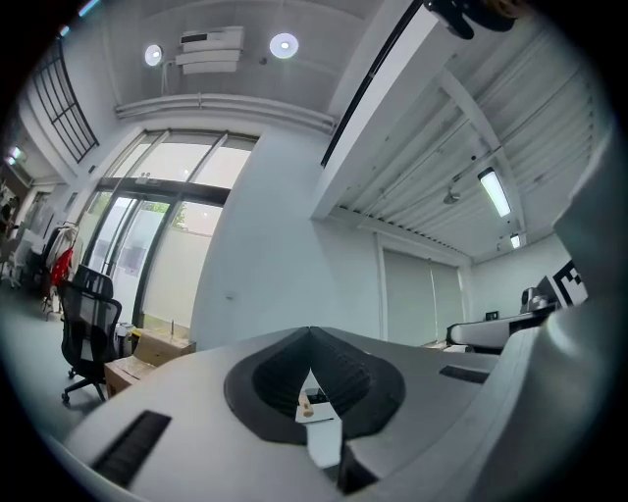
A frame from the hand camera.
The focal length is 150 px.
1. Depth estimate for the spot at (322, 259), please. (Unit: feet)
Estimated at 6.3 feet.
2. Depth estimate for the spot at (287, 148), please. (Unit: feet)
Estimated at 8.3 feet.
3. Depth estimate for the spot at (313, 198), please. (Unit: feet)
Estimated at 6.8 feet.
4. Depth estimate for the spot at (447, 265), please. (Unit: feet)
Estimated at 11.0 feet.
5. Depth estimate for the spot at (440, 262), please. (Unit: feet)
Estimated at 10.5 feet.
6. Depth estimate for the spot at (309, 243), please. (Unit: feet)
Estimated at 6.4 feet.
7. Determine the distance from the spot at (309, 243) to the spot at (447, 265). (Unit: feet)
13.6 feet
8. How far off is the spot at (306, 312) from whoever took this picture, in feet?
The depth is 5.3 feet.
